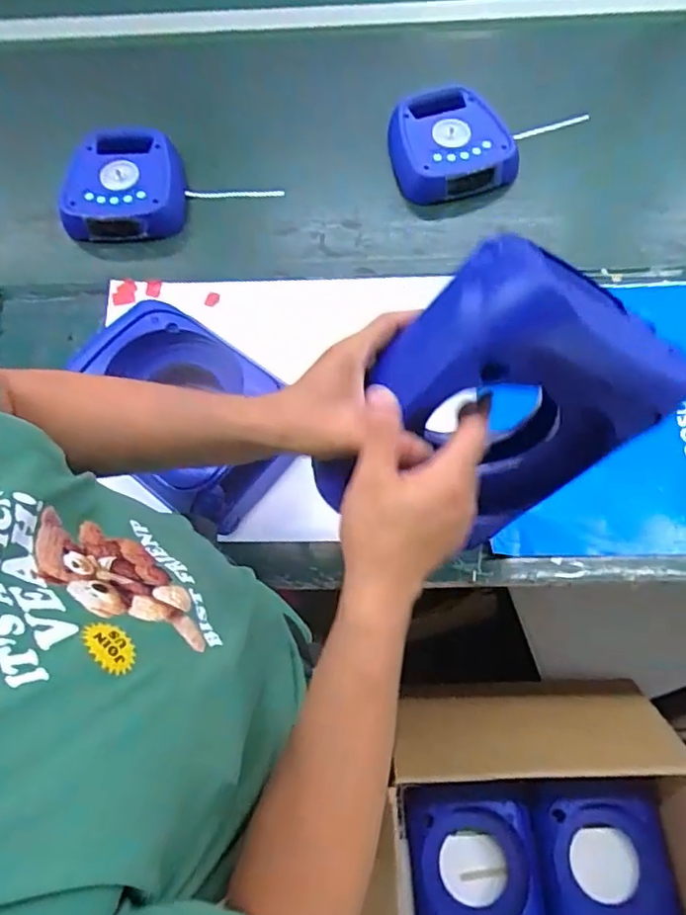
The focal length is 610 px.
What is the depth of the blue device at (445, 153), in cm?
83.7
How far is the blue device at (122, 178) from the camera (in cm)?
81.3
